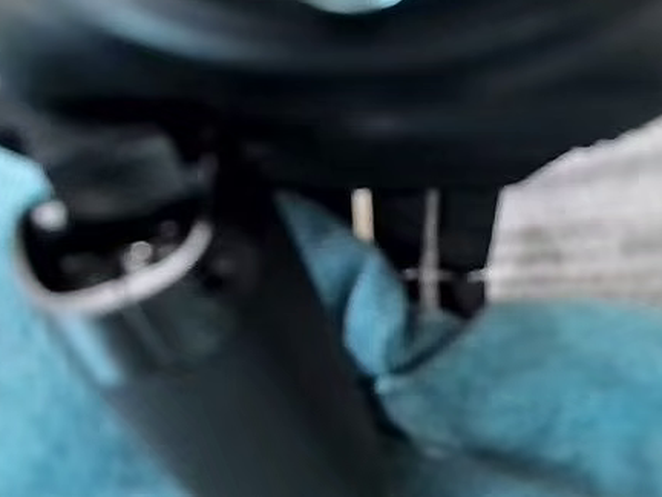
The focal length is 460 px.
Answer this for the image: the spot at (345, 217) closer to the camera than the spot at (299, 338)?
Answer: no
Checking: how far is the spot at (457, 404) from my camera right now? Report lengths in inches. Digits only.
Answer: 3.5
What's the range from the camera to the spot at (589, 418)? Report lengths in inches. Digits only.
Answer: 3.5
